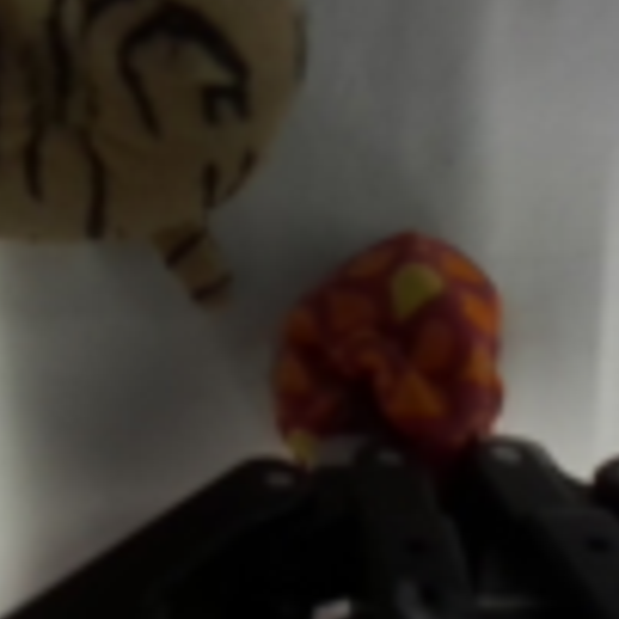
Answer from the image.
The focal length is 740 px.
[INFO] pixel (493, 260) / the red ball at (395, 346) distance (cm): 5.5
[INFO] estimated 3D distance, pixel (309, 156) to pixel (82, 383) (cm): 7.5
[INFO] range to pixel (309, 156) (cm): 17.4
